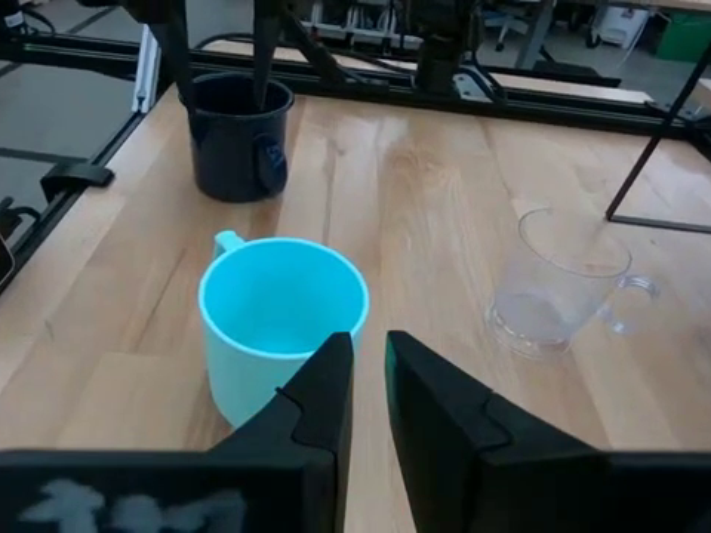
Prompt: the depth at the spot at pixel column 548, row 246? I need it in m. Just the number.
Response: 0.367

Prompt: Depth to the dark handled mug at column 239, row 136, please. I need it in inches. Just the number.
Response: 15.5

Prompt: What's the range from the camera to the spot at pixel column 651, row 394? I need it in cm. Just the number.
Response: 34.4

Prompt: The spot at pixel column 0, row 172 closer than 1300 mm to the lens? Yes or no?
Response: No.

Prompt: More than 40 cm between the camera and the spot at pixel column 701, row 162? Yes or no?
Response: Yes.

